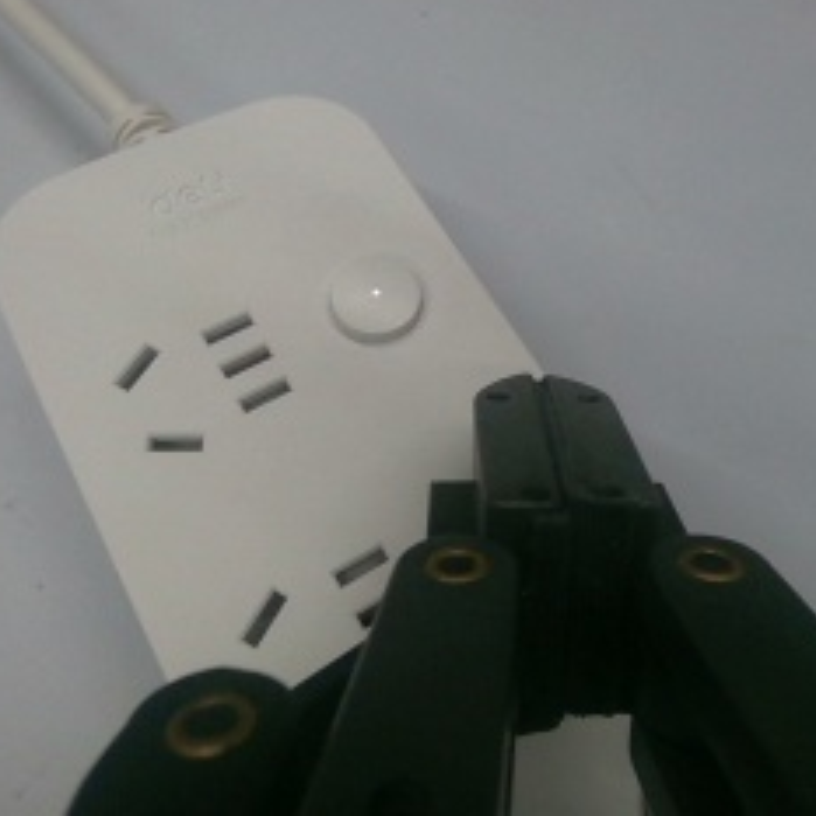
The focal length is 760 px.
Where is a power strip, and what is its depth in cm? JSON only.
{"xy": [239, 386], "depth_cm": 11.2}
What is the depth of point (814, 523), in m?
0.15
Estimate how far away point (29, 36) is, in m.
0.15
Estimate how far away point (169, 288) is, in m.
0.12
